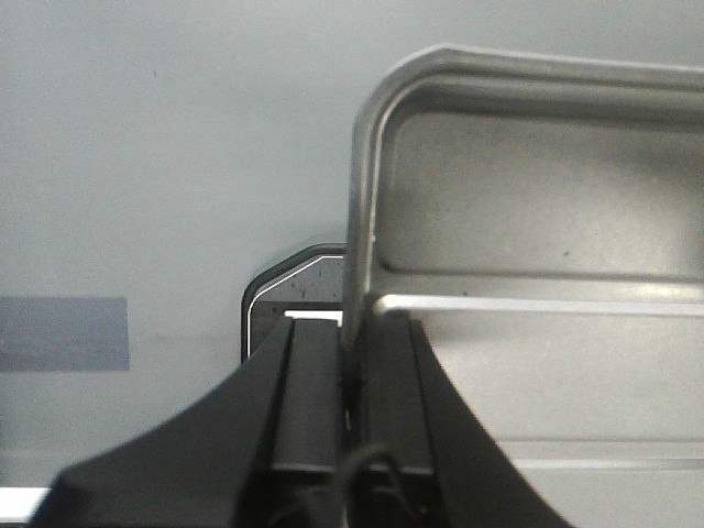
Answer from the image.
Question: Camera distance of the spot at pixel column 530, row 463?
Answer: 18.1 centimeters

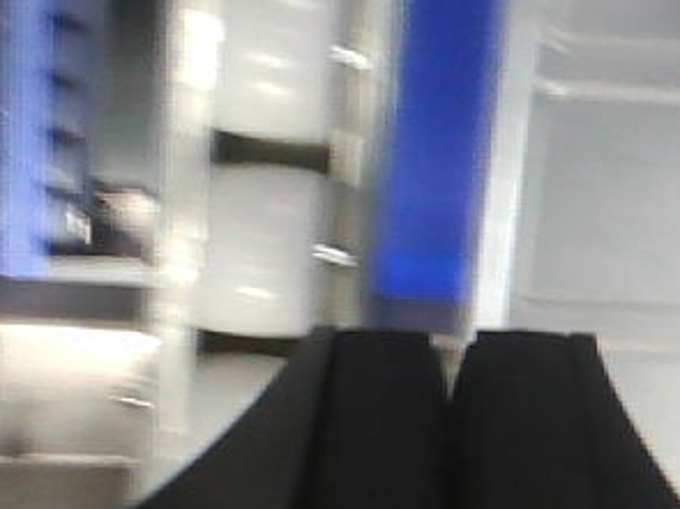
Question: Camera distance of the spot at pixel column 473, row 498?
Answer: 8.8 centimeters

